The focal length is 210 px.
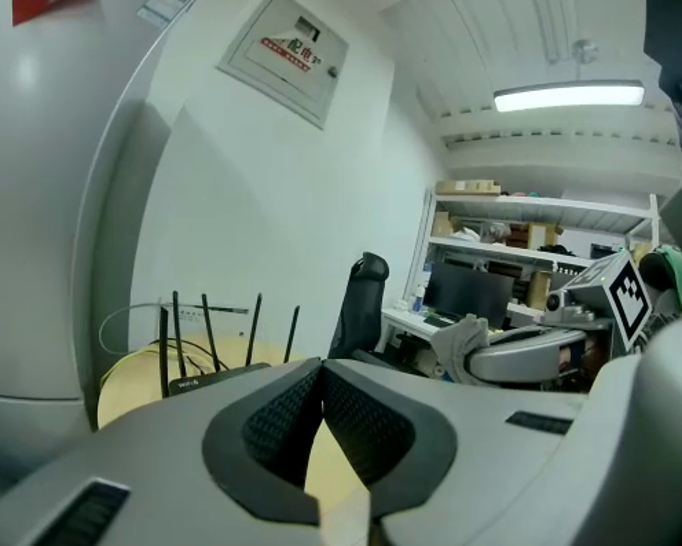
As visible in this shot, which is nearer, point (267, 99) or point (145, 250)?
point (145, 250)

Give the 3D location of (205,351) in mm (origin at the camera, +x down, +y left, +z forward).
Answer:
(231, 377, 504)

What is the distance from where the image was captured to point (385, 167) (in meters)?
1.48

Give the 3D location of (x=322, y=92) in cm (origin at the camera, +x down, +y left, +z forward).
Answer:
(-78.9, 6.8, 71.0)

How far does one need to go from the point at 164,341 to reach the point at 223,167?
0.56 meters

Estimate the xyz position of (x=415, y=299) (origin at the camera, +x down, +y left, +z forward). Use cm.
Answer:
(23.1, -64.8, 175.4)

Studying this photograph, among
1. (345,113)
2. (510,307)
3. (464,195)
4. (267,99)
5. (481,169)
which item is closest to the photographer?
(267,99)

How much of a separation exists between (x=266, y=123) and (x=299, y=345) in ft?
3.18

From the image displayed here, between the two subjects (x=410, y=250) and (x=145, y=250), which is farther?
(x=410, y=250)

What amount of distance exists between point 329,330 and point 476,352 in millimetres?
970

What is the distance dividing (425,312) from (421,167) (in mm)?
1419

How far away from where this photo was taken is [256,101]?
553mm

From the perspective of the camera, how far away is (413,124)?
5.419 ft

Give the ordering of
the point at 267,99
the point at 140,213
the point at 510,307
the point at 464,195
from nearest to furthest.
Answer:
the point at 140,213, the point at 267,99, the point at 510,307, the point at 464,195

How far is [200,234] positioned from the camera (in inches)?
22.26

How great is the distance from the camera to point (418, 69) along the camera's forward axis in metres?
1.40

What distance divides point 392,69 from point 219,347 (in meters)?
1.79

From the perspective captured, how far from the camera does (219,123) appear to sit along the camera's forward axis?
500mm

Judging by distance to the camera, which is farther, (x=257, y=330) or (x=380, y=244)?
(x=380, y=244)

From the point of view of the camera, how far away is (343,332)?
1.19 metres

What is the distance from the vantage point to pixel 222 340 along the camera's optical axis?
24.63 inches

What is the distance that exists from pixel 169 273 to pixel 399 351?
1.84 m

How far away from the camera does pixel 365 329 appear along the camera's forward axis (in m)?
1.35
